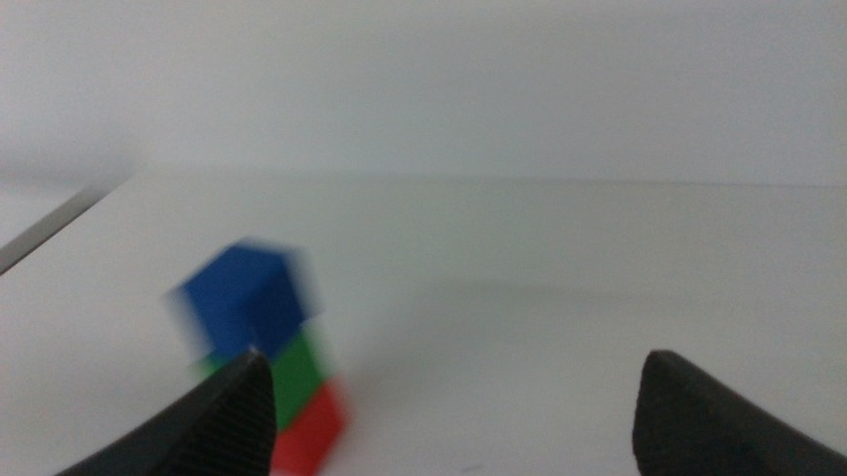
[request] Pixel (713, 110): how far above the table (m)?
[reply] About 0.07 meters
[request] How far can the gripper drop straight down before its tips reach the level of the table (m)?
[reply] About 0.25 meters
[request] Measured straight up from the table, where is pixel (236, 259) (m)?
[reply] About 0.14 meters
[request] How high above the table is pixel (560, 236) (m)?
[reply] About 0.00 meters
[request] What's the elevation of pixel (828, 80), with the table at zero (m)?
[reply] About 0.10 meters
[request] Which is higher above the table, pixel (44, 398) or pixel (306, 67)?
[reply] Pixel (306, 67)
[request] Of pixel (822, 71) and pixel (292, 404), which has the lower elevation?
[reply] Pixel (292, 404)
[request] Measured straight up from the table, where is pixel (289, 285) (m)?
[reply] About 0.13 meters
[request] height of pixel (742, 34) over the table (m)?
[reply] About 0.14 meters
